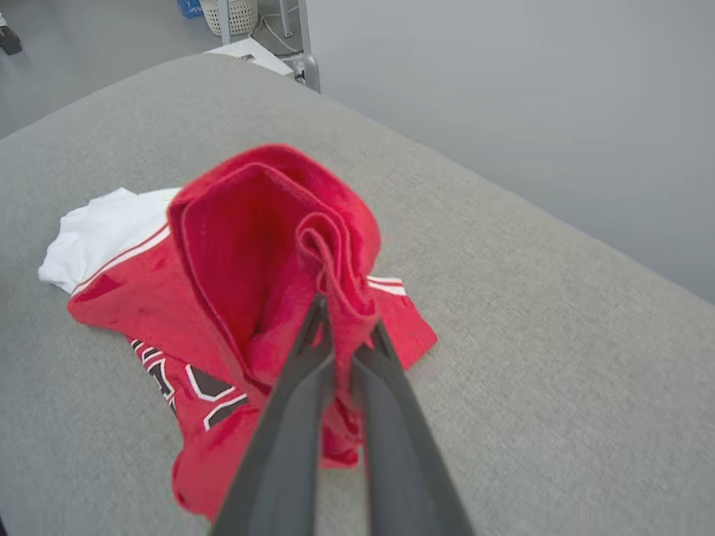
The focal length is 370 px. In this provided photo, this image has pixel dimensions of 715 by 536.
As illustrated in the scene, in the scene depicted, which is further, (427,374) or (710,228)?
(710,228)

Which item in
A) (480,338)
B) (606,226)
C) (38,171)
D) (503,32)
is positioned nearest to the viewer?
(480,338)

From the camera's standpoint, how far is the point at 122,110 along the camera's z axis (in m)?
0.463

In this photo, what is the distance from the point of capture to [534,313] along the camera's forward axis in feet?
0.979

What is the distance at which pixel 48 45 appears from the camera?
4.642 feet

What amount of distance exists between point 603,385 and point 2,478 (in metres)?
0.438

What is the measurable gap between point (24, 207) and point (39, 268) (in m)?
0.101

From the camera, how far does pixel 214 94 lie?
1.565 ft

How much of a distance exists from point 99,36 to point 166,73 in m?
1.407

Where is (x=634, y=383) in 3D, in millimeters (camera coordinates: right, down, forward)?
(197, 83, 269)

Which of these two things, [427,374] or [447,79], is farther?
[447,79]

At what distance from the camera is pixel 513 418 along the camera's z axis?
25.1 centimetres

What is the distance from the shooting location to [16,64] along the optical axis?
134.0 cm

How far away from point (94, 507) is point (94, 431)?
0.050m

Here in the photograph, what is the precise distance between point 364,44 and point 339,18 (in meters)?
0.071

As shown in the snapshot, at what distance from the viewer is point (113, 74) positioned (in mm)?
1235

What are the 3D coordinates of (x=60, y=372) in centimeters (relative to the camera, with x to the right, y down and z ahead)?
(-23.9, 8.5, 27.0)

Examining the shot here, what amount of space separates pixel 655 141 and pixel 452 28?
294mm

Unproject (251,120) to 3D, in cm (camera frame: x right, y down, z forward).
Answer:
(-13.1, -18.3, 43.9)

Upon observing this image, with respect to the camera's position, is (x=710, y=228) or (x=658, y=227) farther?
(x=658, y=227)

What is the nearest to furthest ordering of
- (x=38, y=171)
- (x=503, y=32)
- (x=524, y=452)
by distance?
(x=524, y=452) < (x=38, y=171) < (x=503, y=32)

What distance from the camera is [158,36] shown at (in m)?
1.393

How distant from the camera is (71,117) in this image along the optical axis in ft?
1.528
